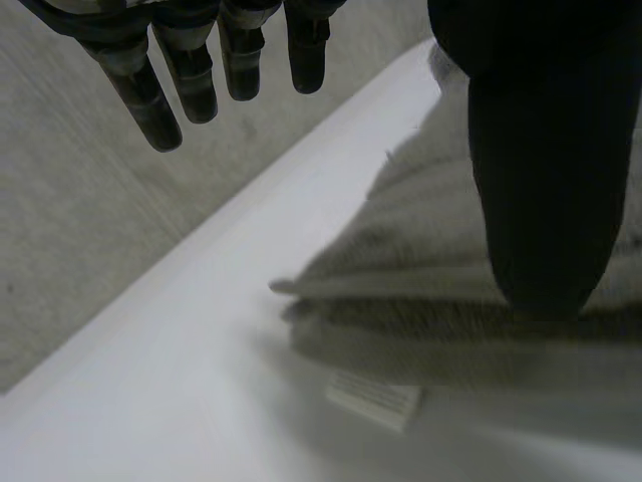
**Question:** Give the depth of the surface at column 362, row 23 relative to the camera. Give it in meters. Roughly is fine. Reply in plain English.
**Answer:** The depth is 0.82 metres.

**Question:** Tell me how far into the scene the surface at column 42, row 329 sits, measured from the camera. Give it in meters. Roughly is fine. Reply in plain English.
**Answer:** Roughly 0.54 metres from the viewpoint.

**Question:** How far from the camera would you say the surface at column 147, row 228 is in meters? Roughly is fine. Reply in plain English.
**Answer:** 0.61 metres, roughly.

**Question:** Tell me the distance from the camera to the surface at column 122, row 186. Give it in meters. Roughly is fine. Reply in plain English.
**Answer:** The depth is 0.58 metres.

